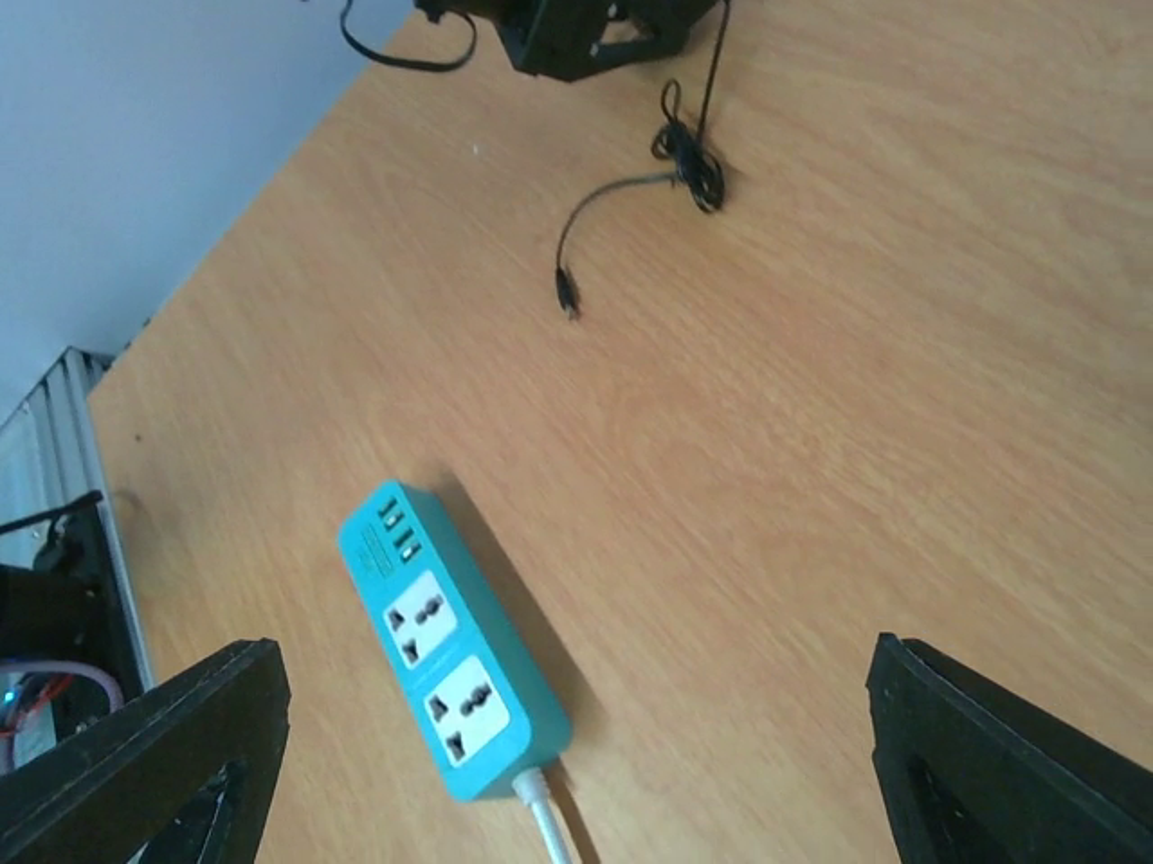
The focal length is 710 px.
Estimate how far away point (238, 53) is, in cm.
60.7
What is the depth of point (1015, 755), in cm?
6.3
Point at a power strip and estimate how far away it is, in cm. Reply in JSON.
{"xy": [494, 724], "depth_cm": 29.0}
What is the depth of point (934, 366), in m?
0.28
